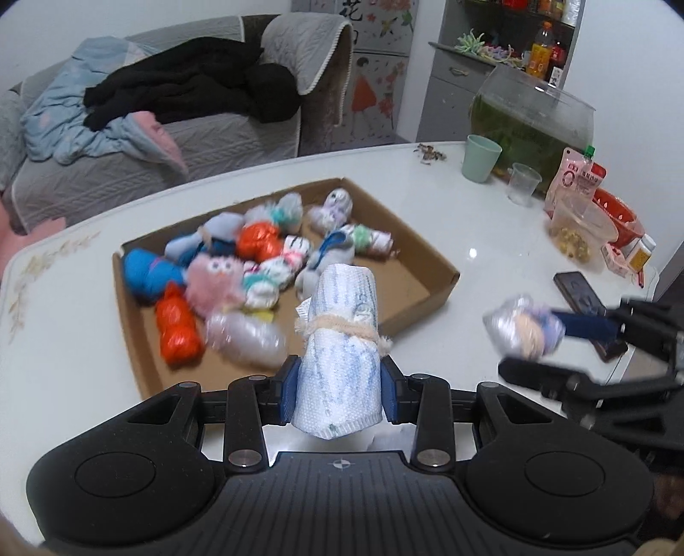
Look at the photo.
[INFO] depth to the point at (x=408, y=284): 36.8 cm
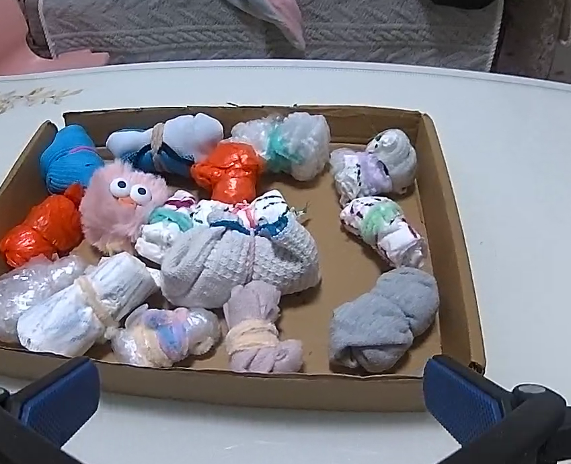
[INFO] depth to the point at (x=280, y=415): 26.1 cm
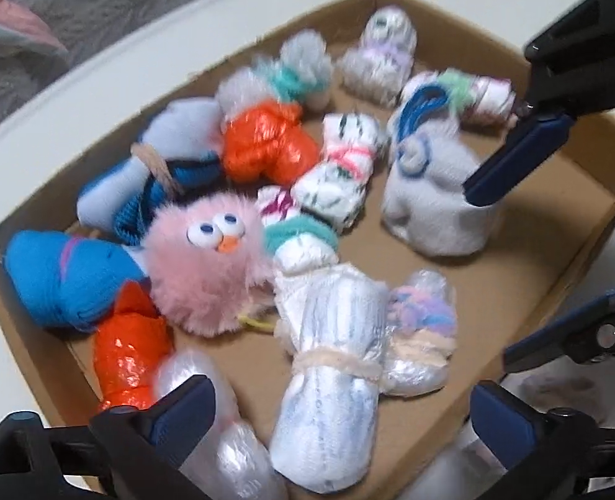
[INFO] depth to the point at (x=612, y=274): 22.6 cm
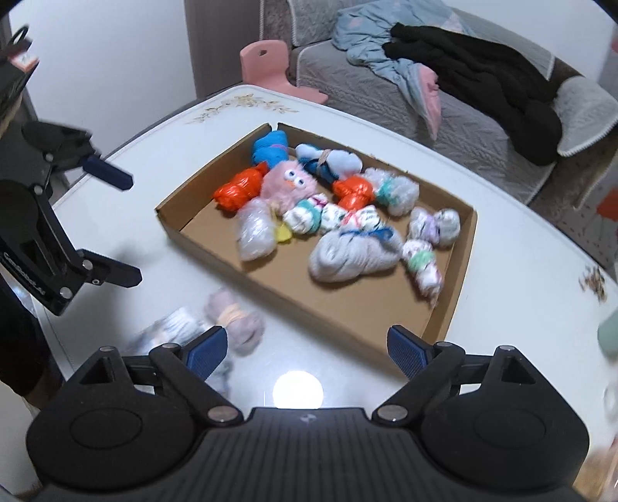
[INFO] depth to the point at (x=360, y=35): 95.0 cm
